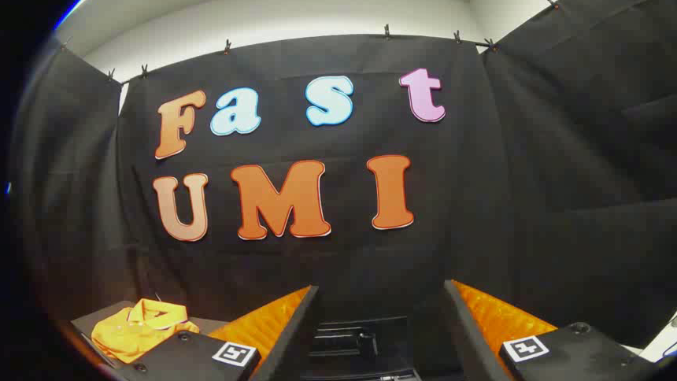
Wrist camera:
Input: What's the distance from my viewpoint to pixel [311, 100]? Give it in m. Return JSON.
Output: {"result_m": 0.985}
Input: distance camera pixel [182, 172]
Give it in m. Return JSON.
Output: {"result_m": 0.955}
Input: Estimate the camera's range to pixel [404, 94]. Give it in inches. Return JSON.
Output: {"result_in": 38.9}
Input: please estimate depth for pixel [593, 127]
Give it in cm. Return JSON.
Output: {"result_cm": 52.9}
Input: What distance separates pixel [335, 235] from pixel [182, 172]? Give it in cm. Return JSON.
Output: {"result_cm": 73.7}
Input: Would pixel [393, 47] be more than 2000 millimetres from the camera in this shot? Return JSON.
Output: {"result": false}
